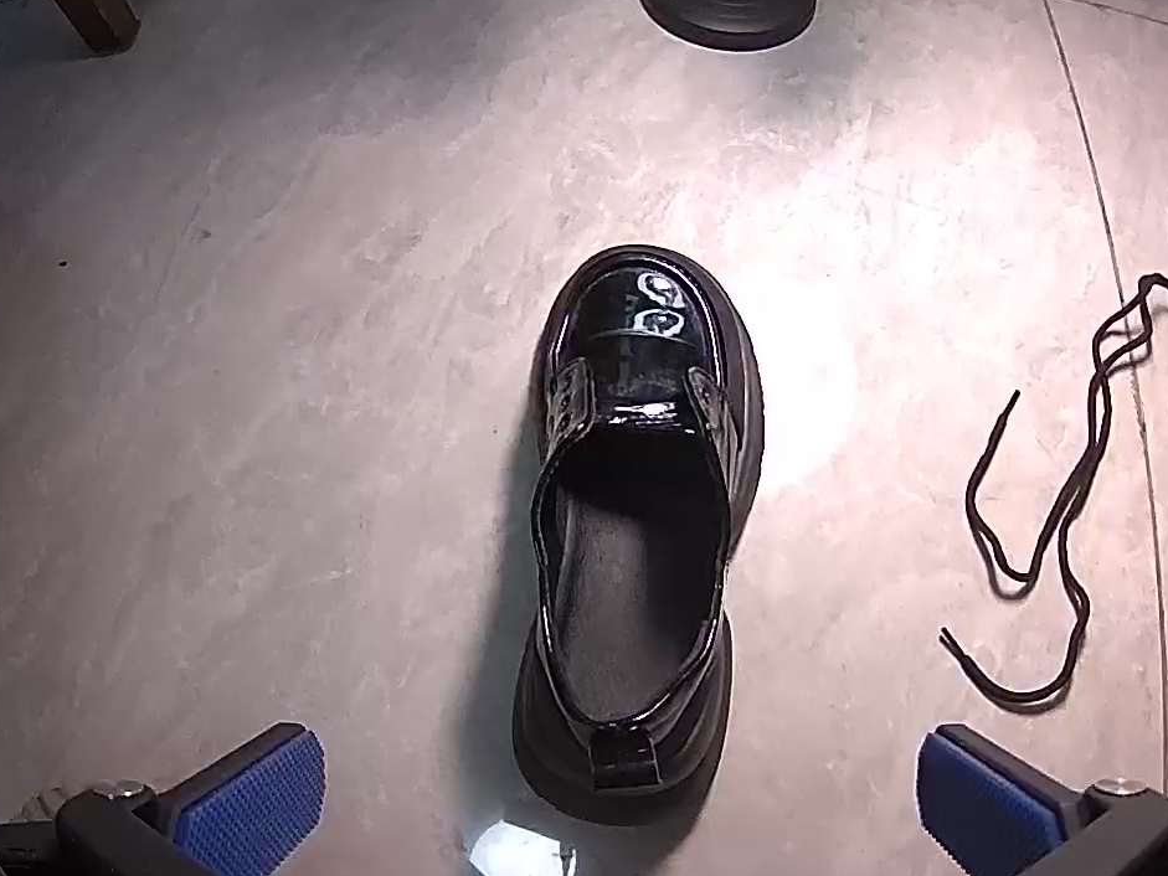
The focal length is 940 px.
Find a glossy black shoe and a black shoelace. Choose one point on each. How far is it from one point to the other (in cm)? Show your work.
Glossy black shoe: pixel (649, 396), depth ≈ 34.1 cm
Black shoelace: pixel (1070, 501), depth ≈ 42.0 cm
Offset in the image plane ≈ 21.4 cm
Depth offset = 42.0 − 34.1 = 7.9 cm
Total distance = √(offset in the image plane² + depth offset²) = √(21.4² + 7.9²) = 22.8 cm
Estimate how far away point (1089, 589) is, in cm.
40.7
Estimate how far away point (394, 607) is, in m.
0.409
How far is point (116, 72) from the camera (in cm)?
51.6
